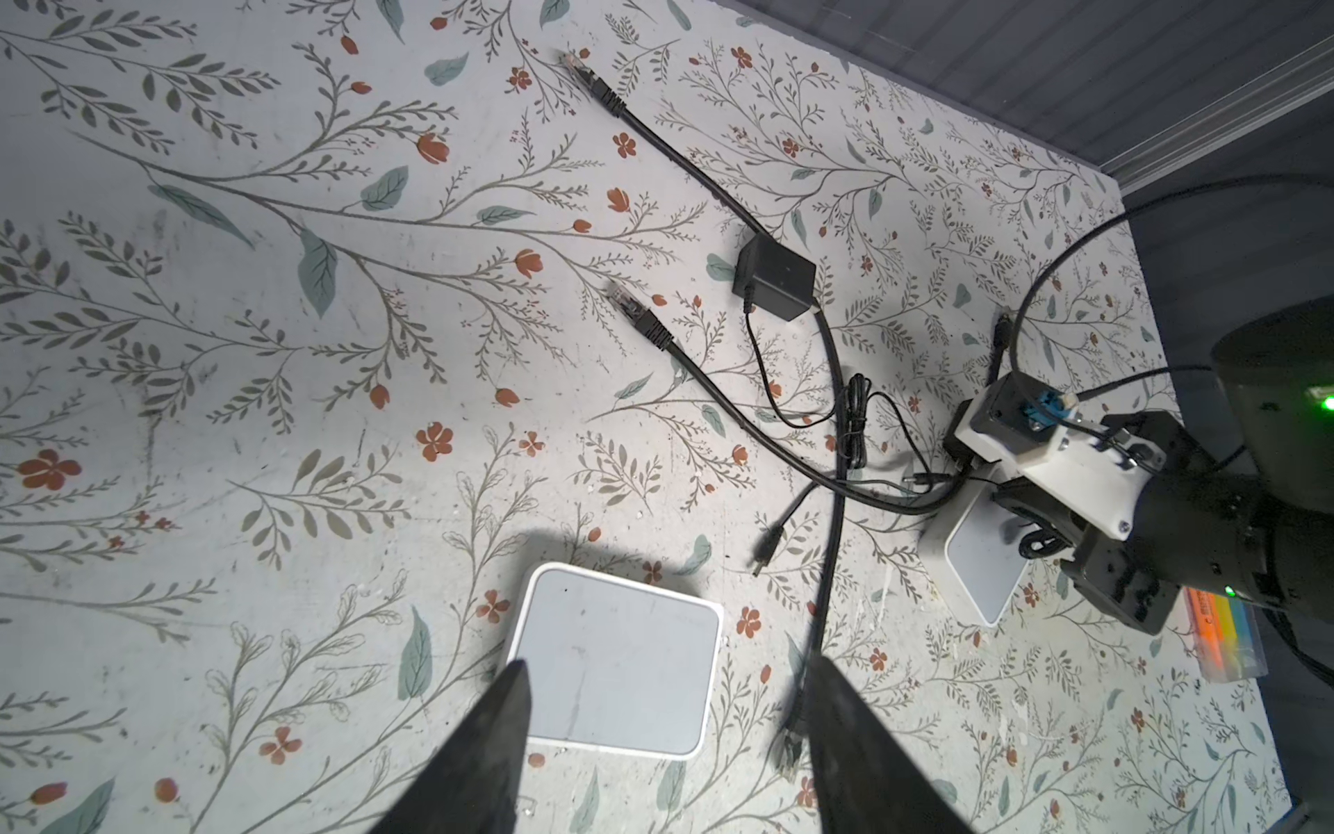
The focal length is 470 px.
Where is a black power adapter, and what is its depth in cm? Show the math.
Location: (775, 276)
Edges: (738, 257), (813, 298)
Size in pixels = √((813 − 738)² + (298 − 257)²) = 85 px
True size ≈ 5.7 cm
Depth = focal length × true size / size in pixels = 470 × 5.7 / 85 = 31.5 cm
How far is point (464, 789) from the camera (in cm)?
6.5
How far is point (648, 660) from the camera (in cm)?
22.9
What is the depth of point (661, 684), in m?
0.229
